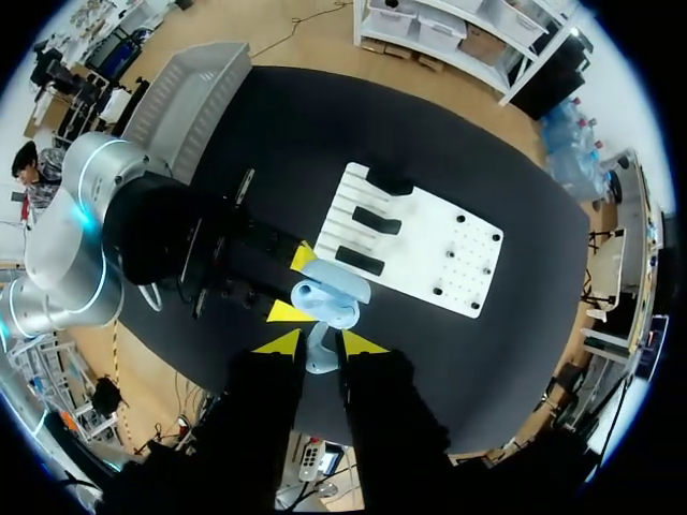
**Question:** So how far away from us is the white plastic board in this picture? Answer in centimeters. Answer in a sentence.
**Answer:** The range from the camera to the white plastic board is 31.9 centimetres.

